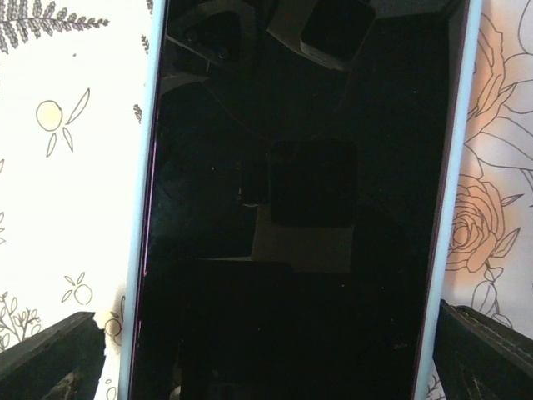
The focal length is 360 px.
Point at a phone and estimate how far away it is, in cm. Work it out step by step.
Position in the image: (295, 192)
Edge pixels: (138, 185), (452, 213)
Size in the image = sqrt((452 - 138)^2 + (213 - 185)^2) = 315 px
Physical size ≈ 8.2 cm
Distance = focal length * physical size / size in the image = 360 * 8.2 / 315 = 9.4 cm
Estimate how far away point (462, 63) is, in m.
0.088
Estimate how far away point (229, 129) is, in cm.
9.4
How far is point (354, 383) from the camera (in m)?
0.093
